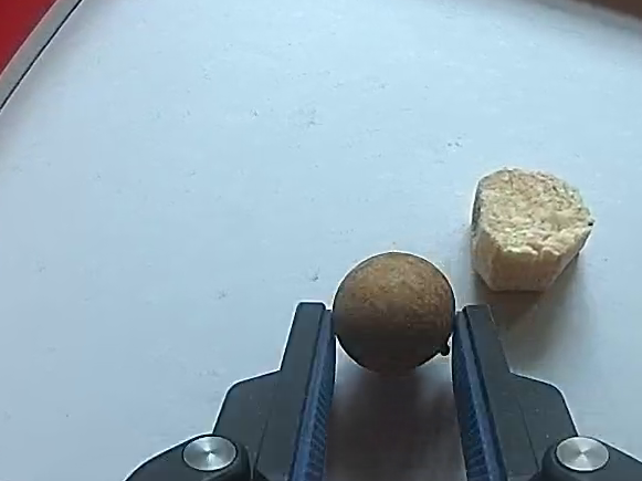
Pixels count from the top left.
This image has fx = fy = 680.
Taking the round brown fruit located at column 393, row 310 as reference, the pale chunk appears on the right side in the photo.
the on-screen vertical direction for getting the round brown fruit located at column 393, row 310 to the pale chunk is up
